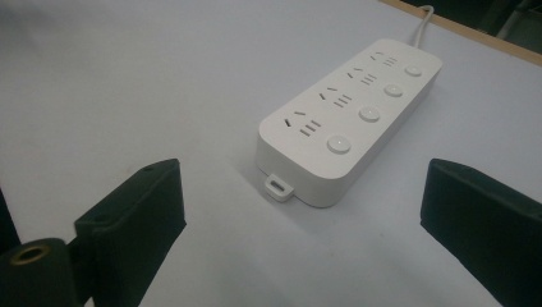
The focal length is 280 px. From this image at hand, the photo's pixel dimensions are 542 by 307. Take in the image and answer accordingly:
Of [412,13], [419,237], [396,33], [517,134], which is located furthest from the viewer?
[412,13]

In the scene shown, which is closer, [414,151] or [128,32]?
[414,151]

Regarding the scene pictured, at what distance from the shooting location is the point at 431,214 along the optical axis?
0.089 m

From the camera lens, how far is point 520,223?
0.063 metres

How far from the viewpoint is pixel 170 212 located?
0.273ft

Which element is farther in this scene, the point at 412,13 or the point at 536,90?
the point at 412,13

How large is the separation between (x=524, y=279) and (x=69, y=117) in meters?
0.274

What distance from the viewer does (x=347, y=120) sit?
0.634 feet

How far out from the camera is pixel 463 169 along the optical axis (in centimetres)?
8.4

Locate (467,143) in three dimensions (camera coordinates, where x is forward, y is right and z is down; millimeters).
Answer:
(234, 167, -8)

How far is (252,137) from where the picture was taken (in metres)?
0.220

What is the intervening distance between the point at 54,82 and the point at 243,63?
0.569ft

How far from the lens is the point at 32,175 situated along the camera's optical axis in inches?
7.10

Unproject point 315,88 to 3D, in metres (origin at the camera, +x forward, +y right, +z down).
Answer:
(0.217, 0.035, -0.050)

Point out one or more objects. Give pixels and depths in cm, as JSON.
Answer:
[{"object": "round button", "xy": [338, 143], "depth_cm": 17.6}]

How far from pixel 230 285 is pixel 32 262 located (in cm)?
11.1

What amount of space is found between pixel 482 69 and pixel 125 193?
1.272 ft

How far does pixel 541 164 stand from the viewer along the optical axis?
0.741 ft
